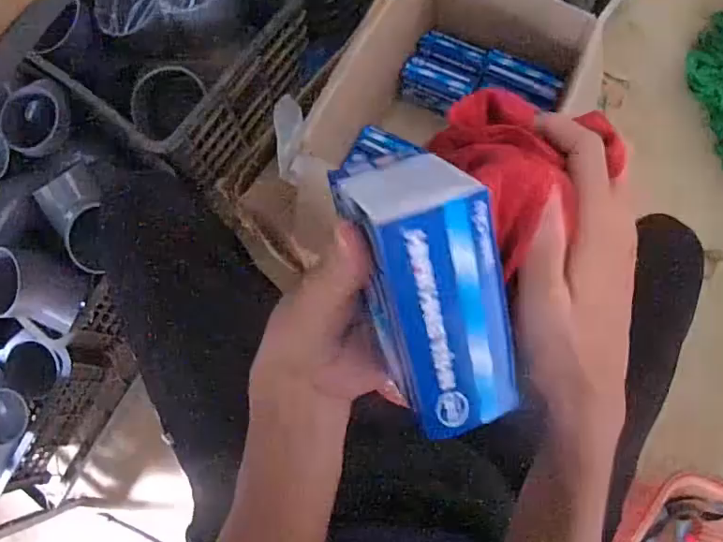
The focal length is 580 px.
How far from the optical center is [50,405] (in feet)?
2.725

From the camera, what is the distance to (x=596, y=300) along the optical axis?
245mm

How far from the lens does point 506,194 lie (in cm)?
20.9

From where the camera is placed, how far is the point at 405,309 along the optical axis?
19.9 cm

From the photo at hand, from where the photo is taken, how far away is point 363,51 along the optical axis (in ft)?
2.084

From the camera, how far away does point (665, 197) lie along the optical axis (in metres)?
1.150

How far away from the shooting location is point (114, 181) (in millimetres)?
761

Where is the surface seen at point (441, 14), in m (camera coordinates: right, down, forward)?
(0.107, -0.352, 0.732)

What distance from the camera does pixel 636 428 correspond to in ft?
1.665

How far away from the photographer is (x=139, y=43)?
81.1 cm

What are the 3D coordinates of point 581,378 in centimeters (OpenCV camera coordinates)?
(9.9, 4.8, 24.3)
